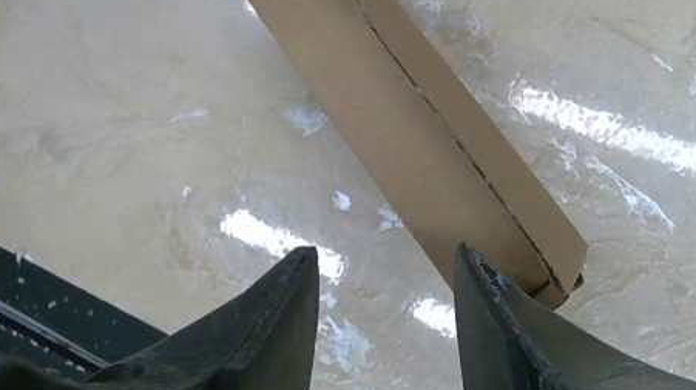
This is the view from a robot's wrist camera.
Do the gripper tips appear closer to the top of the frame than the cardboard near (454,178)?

No.

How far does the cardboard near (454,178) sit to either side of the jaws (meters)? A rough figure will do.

For the cardboard near (454,178): 0.02 meters to the right.

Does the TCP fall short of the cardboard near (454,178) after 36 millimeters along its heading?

no

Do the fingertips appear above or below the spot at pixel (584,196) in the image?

In the image, the fingertips are below the spot at pixel (584,196).

